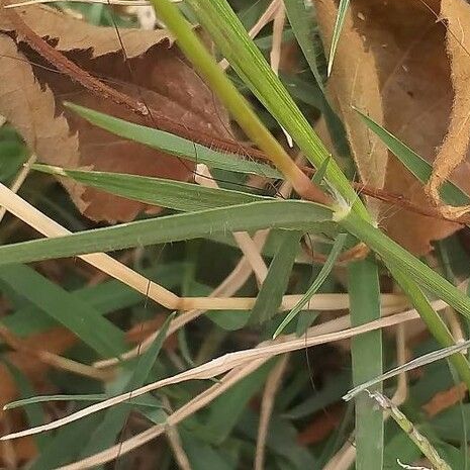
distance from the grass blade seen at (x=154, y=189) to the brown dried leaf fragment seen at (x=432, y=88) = 6cm.
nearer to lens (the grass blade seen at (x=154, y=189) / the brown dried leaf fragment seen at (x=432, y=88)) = The grass blade.
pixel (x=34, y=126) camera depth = 18cm.
